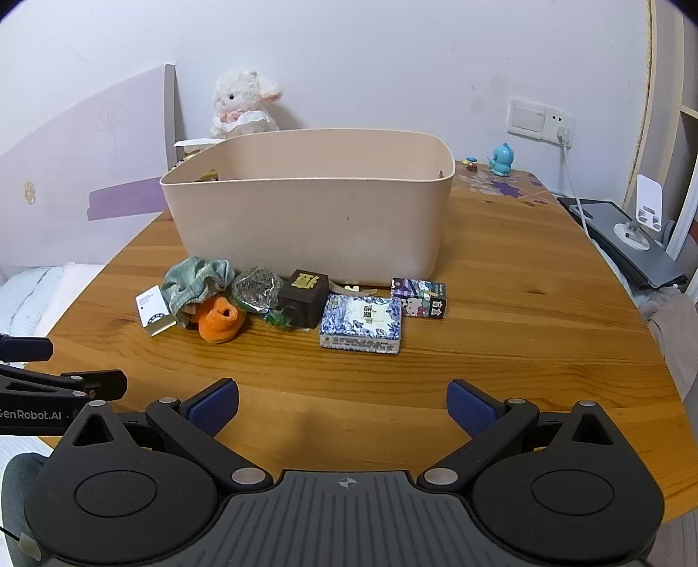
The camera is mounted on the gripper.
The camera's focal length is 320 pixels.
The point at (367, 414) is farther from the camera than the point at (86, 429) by 16 cm.
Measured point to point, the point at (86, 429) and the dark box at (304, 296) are 21 cm apart.
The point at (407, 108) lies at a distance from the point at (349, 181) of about 51 cm.
